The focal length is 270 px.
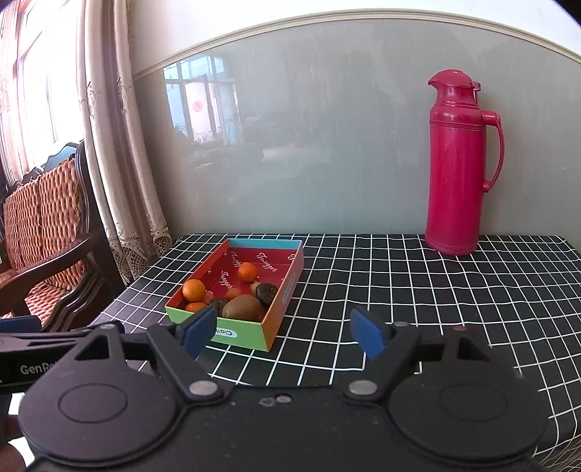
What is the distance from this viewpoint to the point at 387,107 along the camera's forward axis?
51.9 cm

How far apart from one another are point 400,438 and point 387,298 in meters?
0.420

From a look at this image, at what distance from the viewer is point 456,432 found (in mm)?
36

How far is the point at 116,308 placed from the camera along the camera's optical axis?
477mm

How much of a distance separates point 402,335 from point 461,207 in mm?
510

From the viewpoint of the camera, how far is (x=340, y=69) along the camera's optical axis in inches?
20.07

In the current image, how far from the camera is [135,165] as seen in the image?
0.691m

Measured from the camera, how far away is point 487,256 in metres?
0.474

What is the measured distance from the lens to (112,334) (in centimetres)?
7.5

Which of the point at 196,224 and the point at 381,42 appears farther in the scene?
the point at 196,224

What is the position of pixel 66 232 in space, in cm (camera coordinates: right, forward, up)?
(-83.2, 78.5, 5.2)

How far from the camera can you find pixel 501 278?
39.9 cm

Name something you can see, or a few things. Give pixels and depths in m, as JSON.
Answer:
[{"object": "red thermos", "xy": [459, 163], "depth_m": 0.428}]

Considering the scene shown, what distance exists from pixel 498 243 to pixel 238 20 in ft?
2.807

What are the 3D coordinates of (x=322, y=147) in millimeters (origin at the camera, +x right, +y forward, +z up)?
(90, 606, 234)

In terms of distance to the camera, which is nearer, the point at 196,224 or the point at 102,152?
the point at 102,152

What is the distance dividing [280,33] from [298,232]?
1.716 ft

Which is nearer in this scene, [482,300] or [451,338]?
[451,338]
